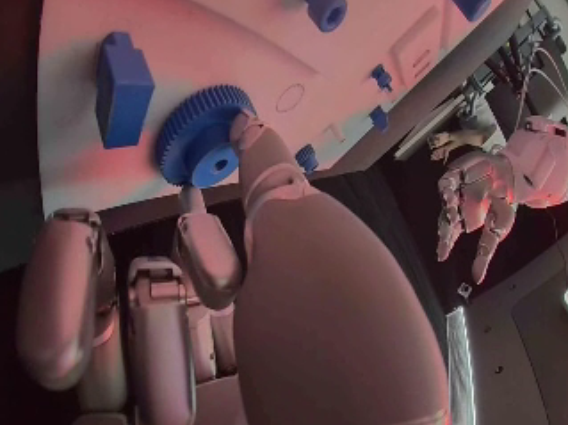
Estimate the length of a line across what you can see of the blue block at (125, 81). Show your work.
Physical span: about 3.0 cm
Edge pixels: (125, 34), (125, 146)
Span in pixels = 146 - 34 = 112 px
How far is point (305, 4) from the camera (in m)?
0.08
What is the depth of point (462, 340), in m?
1.71
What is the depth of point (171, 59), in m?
0.08
